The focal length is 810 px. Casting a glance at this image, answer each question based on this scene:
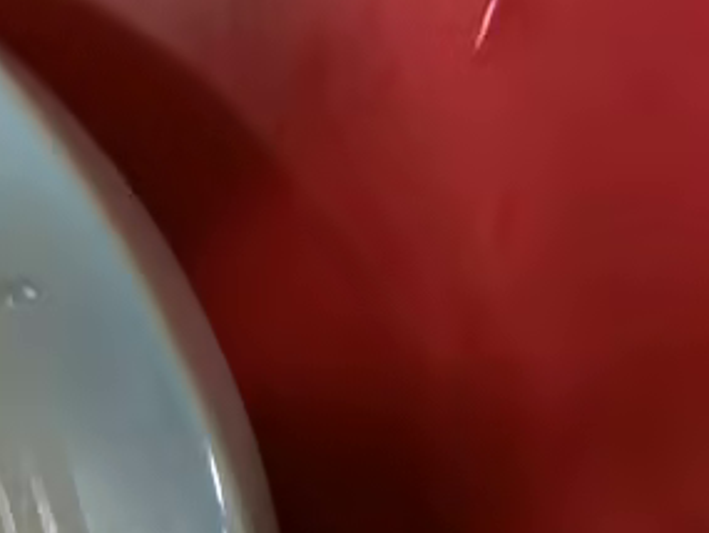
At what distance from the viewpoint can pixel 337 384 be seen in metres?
0.089

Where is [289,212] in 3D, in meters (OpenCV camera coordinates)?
(-0.007, -0.006, 0.088)

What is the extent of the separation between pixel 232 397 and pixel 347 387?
1.4 centimetres

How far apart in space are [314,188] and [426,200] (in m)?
0.012

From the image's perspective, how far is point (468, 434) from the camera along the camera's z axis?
8.5 cm

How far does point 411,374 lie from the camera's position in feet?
0.283

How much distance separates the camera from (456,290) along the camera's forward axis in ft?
0.274

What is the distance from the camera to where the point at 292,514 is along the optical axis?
93 mm

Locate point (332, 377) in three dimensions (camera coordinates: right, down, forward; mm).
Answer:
(-3, 12, 89)

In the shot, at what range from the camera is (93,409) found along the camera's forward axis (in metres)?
0.093

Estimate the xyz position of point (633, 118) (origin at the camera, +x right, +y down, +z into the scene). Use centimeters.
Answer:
(2.5, -1.3, 7.6)

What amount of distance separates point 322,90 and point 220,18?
0.014 meters

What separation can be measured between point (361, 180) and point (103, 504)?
5.0cm

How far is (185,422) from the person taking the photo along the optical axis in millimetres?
90

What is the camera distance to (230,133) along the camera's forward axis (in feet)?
0.292

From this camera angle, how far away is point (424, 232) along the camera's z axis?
0.274ft

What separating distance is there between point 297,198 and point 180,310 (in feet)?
0.061

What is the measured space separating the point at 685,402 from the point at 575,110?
0.029 m
